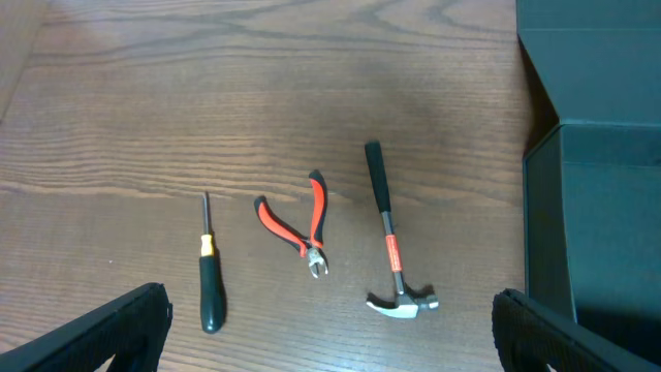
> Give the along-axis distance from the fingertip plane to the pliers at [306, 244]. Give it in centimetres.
21.6 cm
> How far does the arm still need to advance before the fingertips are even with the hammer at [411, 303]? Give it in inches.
6.3 in
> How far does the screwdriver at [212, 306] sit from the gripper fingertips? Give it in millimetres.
284 mm
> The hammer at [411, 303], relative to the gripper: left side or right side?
right
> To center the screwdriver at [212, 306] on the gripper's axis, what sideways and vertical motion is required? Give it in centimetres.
left by 12.1 cm, down by 18.5 cm
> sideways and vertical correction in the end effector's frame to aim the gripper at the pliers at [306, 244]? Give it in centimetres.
left by 2.7 cm, down by 13.5 cm
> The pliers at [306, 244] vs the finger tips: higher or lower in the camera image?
higher
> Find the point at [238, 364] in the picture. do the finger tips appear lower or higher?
higher
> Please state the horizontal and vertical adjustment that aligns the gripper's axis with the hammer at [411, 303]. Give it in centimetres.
right by 7.4 cm, down by 16.2 cm
